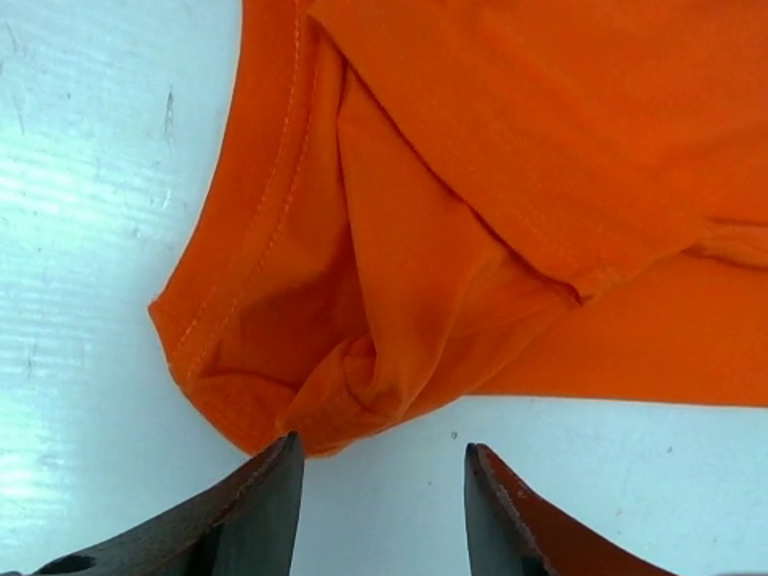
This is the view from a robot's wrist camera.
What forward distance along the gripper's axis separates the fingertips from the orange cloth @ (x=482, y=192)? 13.4 centimeters more.
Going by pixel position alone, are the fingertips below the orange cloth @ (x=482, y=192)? Yes.
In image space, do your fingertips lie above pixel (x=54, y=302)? No.
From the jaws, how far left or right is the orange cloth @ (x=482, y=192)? 3.4 centimeters to the right to line up with the orange cloth @ (x=482, y=192).
